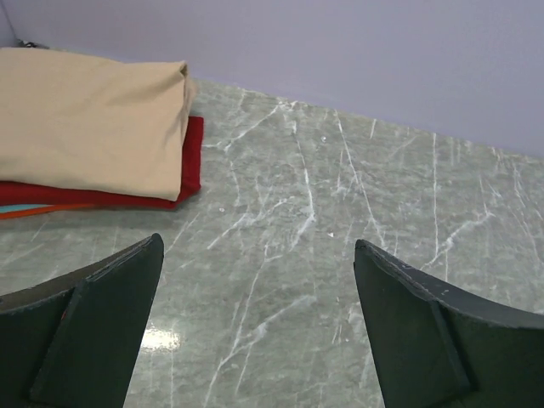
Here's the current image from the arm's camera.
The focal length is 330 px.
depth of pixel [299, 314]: 17.8 inches
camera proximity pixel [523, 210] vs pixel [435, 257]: pixel [435, 257]
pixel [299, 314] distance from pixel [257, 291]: 2.6 inches
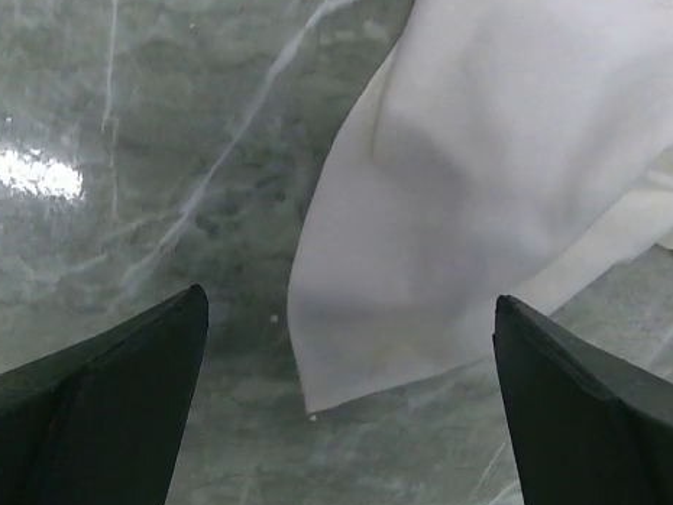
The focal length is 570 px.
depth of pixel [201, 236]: 7.0 inches
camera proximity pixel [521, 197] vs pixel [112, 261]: pixel [521, 197]
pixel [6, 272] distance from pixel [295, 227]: 3.3 inches
